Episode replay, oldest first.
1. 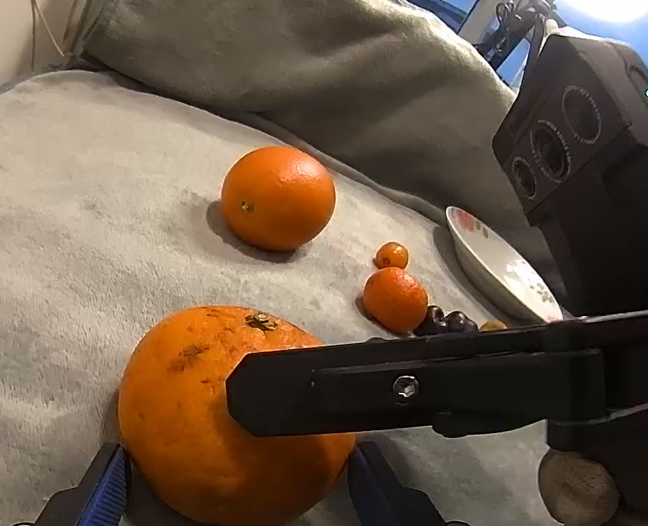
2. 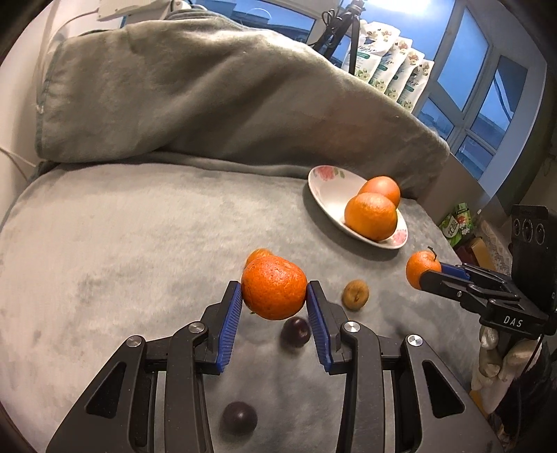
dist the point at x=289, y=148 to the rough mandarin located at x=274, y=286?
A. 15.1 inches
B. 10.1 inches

B.

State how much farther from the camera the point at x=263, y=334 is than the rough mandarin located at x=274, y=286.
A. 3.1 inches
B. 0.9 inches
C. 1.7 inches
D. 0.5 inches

C.

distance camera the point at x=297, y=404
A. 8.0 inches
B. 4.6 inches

B.

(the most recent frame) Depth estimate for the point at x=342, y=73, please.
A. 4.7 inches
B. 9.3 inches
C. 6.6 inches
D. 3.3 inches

B.

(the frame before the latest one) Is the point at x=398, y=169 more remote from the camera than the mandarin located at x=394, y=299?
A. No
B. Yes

B.

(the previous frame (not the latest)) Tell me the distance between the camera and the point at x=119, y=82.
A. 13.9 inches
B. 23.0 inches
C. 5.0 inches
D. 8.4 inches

A.

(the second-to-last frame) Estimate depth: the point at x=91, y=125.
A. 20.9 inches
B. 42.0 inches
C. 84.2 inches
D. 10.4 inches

D.

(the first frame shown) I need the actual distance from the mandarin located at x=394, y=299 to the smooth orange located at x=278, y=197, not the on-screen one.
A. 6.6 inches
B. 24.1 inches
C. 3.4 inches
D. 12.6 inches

C.

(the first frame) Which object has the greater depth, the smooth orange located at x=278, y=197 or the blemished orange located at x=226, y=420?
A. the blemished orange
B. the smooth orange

B.

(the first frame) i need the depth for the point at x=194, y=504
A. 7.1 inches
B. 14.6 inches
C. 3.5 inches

C.

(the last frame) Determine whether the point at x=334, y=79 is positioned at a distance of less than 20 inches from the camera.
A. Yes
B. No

A.

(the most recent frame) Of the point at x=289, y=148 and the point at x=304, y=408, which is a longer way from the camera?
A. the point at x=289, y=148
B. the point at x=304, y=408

A.

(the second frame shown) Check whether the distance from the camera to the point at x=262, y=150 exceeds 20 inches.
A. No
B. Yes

A.

